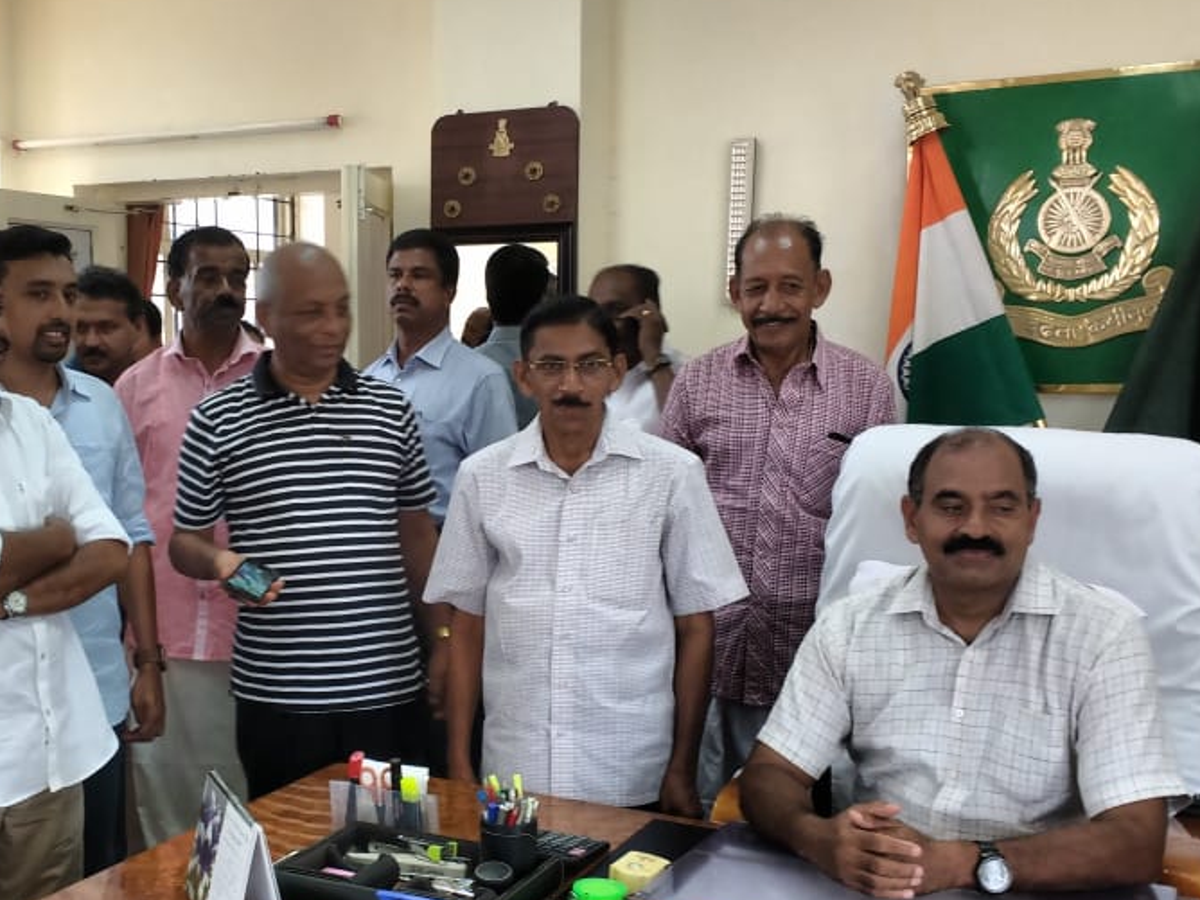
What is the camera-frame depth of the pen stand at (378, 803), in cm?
169.4
